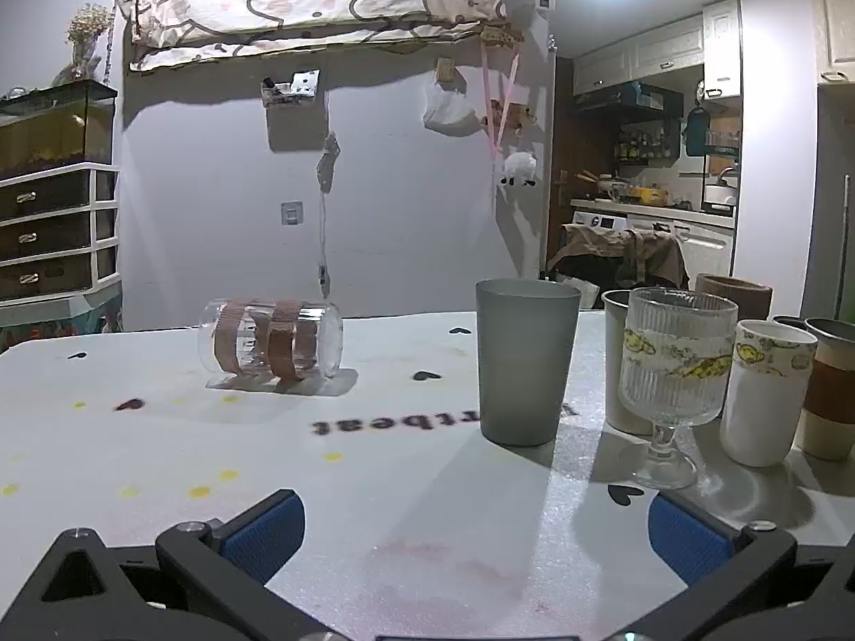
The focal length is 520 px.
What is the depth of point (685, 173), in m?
2.917
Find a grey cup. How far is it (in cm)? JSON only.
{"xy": [526, 319], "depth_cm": 34.7}
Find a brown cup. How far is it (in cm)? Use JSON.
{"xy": [852, 356], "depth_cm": 32.4}
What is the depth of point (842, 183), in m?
1.572
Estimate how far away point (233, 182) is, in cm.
114.4
